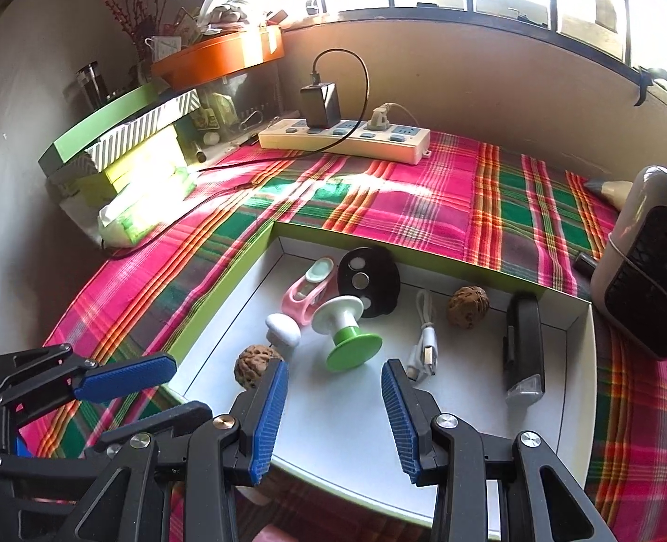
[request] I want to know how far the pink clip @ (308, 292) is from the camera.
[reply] Its depth is about 18.8 cm.
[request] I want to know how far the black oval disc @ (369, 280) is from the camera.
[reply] Its depth is about 18.1 cm.
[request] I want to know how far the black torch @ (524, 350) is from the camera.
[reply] Its depth is about 12.9 cm.
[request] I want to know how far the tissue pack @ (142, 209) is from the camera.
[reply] Its depth is about 29.0 cm.
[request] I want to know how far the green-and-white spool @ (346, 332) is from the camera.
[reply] Its depth is about 15.2 cm.
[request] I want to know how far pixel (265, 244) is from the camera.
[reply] Its depth is about 21.4 cm.
